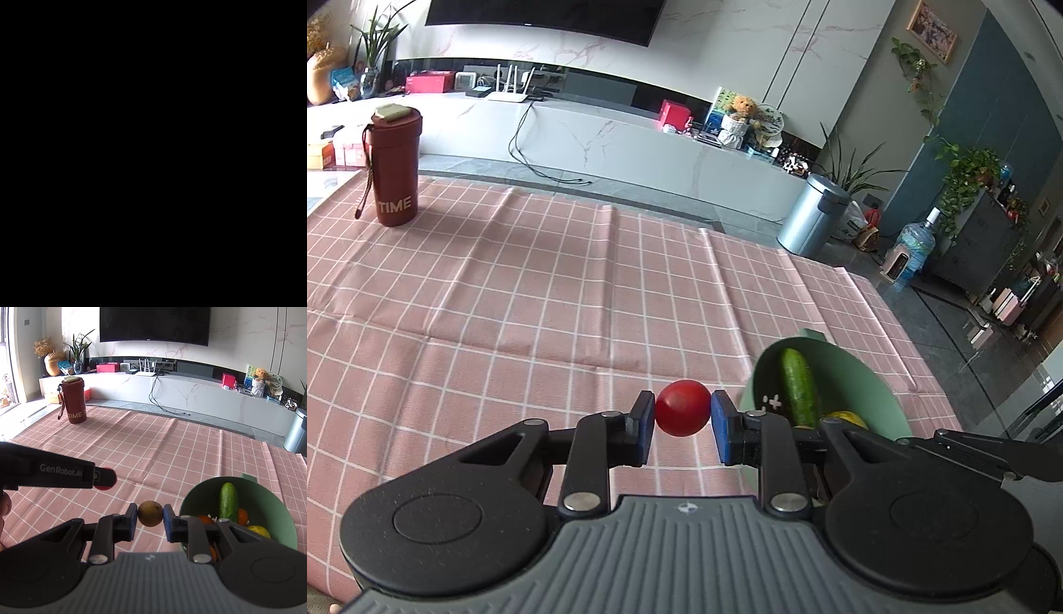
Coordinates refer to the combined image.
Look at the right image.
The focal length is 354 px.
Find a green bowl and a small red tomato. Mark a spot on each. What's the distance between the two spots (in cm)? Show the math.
Green bowl: at (874, 378), depth ~ 34.0 cm
Small red tomato: at (683, 408), depth ~ 14.8 cm
Difference in the image plane ~ 20.7 cm
Depth difference = 34.0 - 14.8 = 19.2 cm
Straight-line distance = sqrt(difference in the image plane**2 + depth difference**2) = sqrt(20.7**2 + 19.2**2) = 28.2 cm
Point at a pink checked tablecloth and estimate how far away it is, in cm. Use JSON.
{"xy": [520, 293], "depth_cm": 35.9}
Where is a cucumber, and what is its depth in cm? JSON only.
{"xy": [799, 387], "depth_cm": 30.4}
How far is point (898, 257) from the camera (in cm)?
193.4
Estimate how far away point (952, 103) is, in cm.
159.6
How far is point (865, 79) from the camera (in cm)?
156.7
